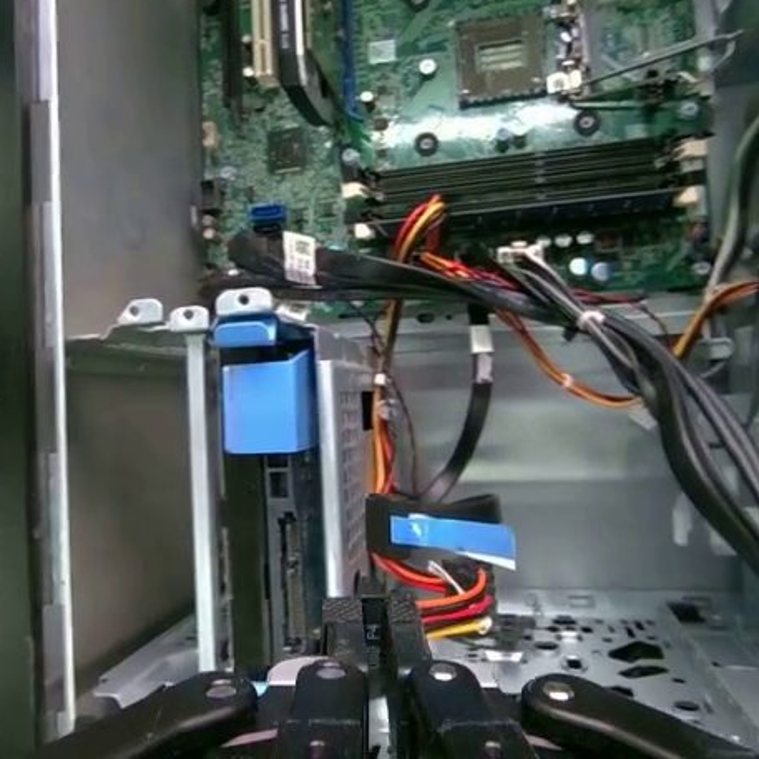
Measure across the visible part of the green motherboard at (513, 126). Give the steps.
True size ≈ 24.5 cm
Opposite edges: (203, 126), (708, 126)
Apparent size = 708 - 203 = 505 px
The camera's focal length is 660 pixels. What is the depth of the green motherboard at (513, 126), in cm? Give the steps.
Depth = focal length * true size / apparent size = 660 * 24.5 / 505 = 32.0 cm
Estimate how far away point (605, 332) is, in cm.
23.7
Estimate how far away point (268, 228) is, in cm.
33.6
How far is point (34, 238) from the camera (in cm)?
19.8
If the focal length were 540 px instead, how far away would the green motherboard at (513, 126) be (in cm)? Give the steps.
Depth = focal length * true size / apparent size = 540 * 24.5 / 505 = 26.2 cm
